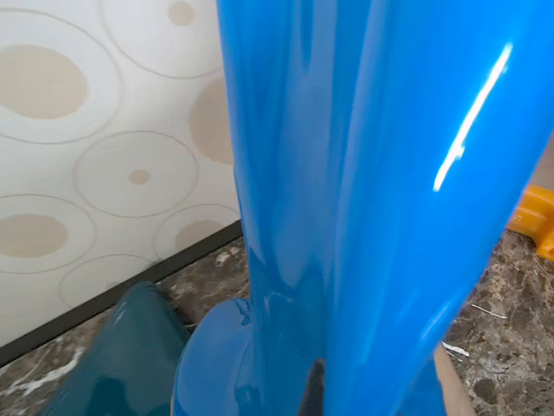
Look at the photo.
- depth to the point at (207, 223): 45.3 centimetres
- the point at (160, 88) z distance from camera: 32.1 centimetres
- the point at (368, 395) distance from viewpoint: 6.4 centimetres
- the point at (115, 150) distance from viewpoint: 35.2 centimetres
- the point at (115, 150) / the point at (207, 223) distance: 13.5 centimetres
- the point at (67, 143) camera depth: 33.5 centimetres
